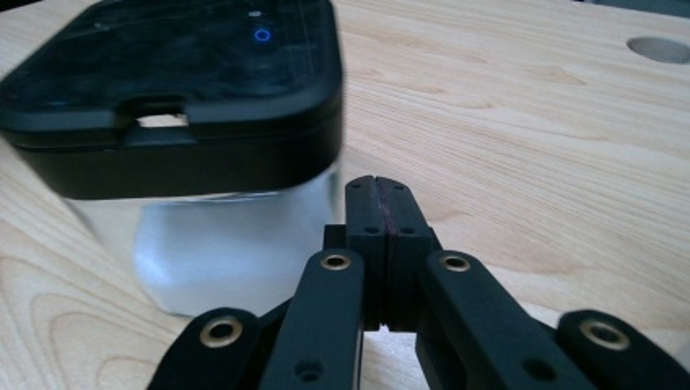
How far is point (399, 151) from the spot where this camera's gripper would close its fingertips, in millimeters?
87

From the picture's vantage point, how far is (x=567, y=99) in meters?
0.23

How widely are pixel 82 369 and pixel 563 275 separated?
0.18m

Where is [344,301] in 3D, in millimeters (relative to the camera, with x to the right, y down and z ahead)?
(0, 19, 61)

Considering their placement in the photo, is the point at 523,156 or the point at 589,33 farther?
the point at 589,33

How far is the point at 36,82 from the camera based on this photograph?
0.261 feet

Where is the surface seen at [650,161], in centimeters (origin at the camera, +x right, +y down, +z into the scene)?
(16.0, -1.7, 18.3)

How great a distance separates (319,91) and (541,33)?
0.30 m

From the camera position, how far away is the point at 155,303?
127 mm

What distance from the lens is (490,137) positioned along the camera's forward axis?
0.654ft

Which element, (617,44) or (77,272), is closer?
(77,272)

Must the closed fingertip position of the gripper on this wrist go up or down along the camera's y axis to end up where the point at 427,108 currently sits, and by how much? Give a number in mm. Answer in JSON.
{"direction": "up", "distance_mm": 61}

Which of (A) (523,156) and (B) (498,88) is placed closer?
(A) (523,156)

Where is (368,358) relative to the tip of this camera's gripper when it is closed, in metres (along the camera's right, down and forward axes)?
(-0.001, 0.048, 0.005)

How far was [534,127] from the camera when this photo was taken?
205 mm

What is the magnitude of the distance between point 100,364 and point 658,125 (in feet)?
0.97

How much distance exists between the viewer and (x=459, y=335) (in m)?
0.06

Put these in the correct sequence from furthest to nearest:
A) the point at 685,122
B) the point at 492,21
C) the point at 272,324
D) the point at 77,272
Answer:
1. the point at 492,21
2. the point at 685,122
3. the point at 77,272
4. the point at 272,324

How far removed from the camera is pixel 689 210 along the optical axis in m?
0.16

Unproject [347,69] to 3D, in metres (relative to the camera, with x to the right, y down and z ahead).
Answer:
(0.002, -0.092, 0.257)

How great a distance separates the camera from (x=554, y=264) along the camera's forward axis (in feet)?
0.47

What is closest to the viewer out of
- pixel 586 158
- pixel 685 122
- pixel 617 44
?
pixel 586 158

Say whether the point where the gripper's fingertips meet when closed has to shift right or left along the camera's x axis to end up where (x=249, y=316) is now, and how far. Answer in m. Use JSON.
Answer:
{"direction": "left", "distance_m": 0.025}

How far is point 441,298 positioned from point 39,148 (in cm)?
8.6

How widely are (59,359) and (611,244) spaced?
213 mm

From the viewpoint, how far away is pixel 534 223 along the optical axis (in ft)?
0.51

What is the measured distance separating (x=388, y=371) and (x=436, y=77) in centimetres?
20.0
